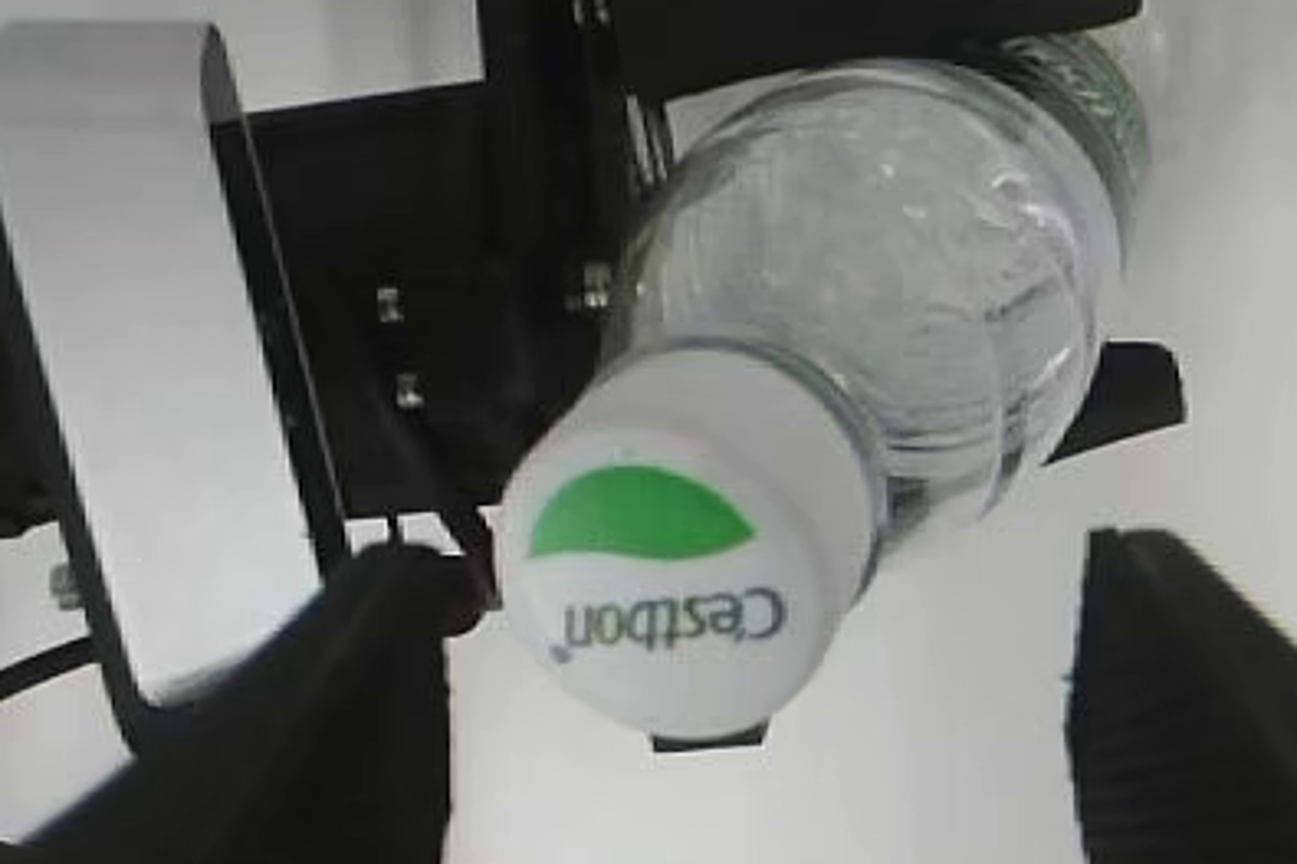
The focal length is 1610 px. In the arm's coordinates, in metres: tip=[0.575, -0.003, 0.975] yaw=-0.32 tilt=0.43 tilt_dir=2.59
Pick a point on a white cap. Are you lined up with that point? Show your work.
White cap: at (687, 530)
Spot straight below the gripper: (859, 534)
Error right in the picture ≈ -0.013 m
Error up in the picture ≈ 0.001 m
Picture right, in the arm's axes = (cos(yaw), sin(yaw)) = (cos(-0.32), sin(-0.32)) = (0.949, -0.315)
Picture up, in the arm's axes = (-sin(yaw), cos(yaw)) = (0.315, 0.949)
Move = error right · picture right + error up · picture up = -0.013 · (0.949, -0.315) + 0.001 · (0.315, 0.949) = (-0.012, 0.005) m
Goal = tip + move = (0.575, -0.003) + (-0.012, 0.005) = (0.563, 0.002) m
Length of the move = √((-0.012)² + 0.005²) = 0.013 m
Lined up (within 0.02 m)? 0.013 < 0.02, so yes
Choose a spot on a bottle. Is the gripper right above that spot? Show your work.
Bottle: at (855, 294)
Spot straight below the gripper: (859, 534)
Error right in the picture ≈ -0.018 m
Error up in the picture ≈ 0.006 m
Picture right, in the arm's axes = (cos(yaw), sin(yaw)) = (cos(-0.32), sin(-0.32)) = (0.949, -0.315)
Picture up, in the arm's axes = (-sin(yaw), cos(yaw)) = (0.315, 0.949)
Move = error right · picture right + error up · picture up = -0.018 · (0.949, -0.315) + 0.006 · (0.315, 0.949) = (-0.015, 0.011) m
Goal = tip + move = (0.575, -0.003) + (-0.015, 0.011) = (0.560, 0.008) m
Length of the move = √((-0.015)² + 0.011²) = 0.019 m
Lined up (within 0.02 m)? 0.019 < 0.02, so yes
